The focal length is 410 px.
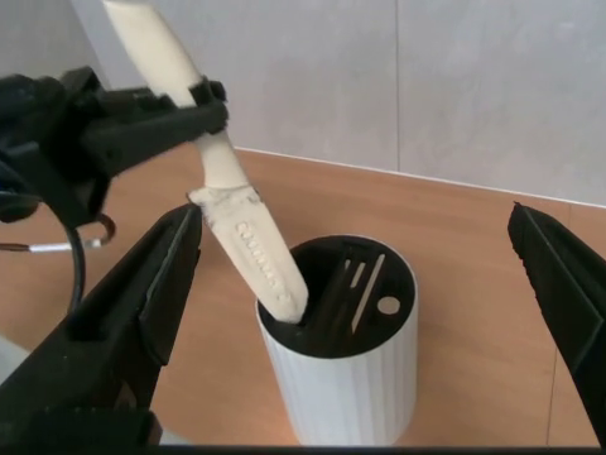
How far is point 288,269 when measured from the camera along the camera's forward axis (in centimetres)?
33.7

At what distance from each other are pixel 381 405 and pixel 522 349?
10.06 inches

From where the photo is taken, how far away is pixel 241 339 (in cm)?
60.1

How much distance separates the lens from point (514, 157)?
2.197 ft

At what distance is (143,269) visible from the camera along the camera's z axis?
10.1 cm

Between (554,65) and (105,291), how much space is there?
655 mm

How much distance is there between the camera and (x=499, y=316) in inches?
21.84

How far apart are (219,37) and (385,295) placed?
699mm

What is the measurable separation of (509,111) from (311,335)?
507mm

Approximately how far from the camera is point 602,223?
64.2cm

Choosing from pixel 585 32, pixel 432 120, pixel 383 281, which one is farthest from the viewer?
pixel 432 120

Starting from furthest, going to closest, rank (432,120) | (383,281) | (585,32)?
(432,120) > (585,32) > (383,281)

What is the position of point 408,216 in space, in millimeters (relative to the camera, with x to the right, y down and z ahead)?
(196, -19, 753)

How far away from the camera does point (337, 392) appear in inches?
13.66

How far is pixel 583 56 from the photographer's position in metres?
0.529

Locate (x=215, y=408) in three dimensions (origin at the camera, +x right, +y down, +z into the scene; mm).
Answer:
(-110, 228, 520)

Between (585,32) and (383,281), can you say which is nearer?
(383,281)

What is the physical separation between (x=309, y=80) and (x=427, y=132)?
0.246 metres

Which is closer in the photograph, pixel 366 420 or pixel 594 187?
pixel 366 420

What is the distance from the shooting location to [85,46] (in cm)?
99.1

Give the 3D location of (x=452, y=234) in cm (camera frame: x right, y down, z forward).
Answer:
(26.0, 1.3, 70.0)

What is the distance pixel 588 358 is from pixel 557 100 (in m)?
0.623

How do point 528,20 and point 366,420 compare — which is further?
point 528,20
